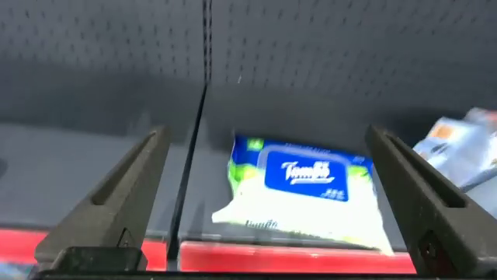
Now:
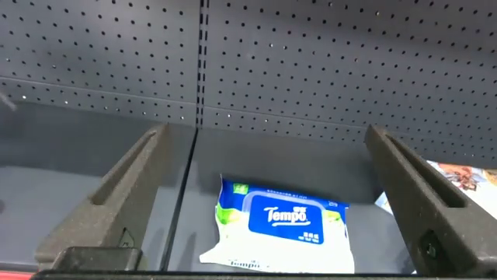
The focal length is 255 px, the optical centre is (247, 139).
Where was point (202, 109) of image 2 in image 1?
[210, 61]
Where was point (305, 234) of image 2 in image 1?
[328, 191]
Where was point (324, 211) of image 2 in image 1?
[349, 167]
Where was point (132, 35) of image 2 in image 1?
out of view
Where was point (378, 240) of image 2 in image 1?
hidden
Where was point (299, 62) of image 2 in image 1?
out of view
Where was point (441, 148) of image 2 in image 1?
[480, 99]
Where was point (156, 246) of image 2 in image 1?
[166, 205]
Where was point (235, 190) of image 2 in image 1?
[249, 146]
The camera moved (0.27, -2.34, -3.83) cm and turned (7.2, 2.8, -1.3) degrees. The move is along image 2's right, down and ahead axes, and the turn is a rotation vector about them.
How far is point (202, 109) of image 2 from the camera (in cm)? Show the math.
Match in image 1: (210, 61)
Lens distortion: small
Corrected for the turn = (210, 61) rotated by (-7.2, -2.8, 1.3) degrees = (200, 94)
Disparity in y = 94 - 109 = -15 px
Pixels from centre = 94 - 139 = -45 px
Depth = (focal length · move down - pixels from centre · move ahead) / disparity = (255 · (-2.34) - (-45) · (-3.83)) / (-15) = (-596.7 - 172.35) / (-15) = -769.05 / (-15) = 51.3 cm
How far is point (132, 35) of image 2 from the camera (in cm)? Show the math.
Match in image 1: out of view, so can't triangulate
Depth ≈ 40.7 cm
